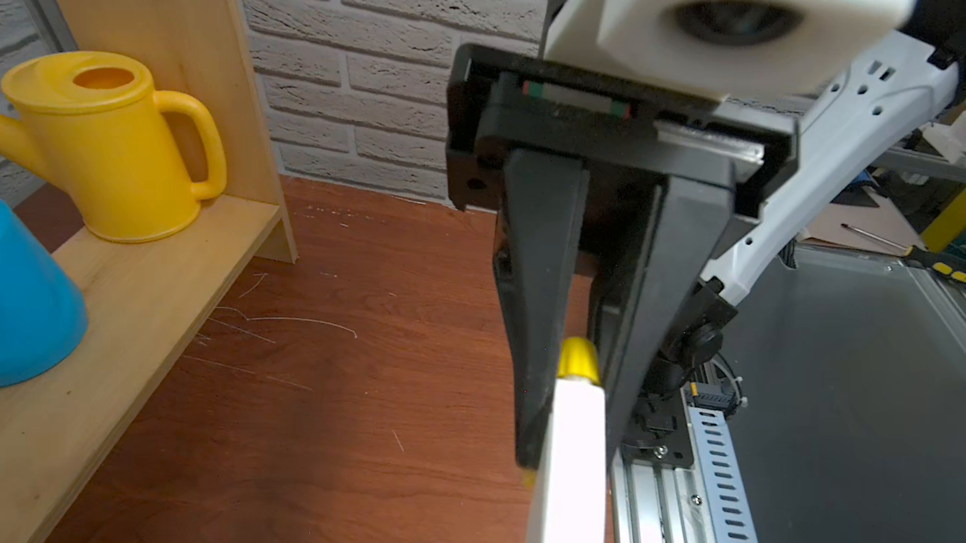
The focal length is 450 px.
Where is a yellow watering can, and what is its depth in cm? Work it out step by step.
Location: (88, 134)
Edges: (46, 180), (134, 59)
Size in pixels = sqrt((134 - 46)^2 + (180 - 59)^2) = 150 px
Physical size ≈ 11.8 cm
Distance = focal length * physical size / size in pixels = 450 * 11.8 / 150 = 35.4 cm
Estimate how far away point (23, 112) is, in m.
0.333
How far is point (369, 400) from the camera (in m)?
0.445
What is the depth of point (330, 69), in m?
0.608
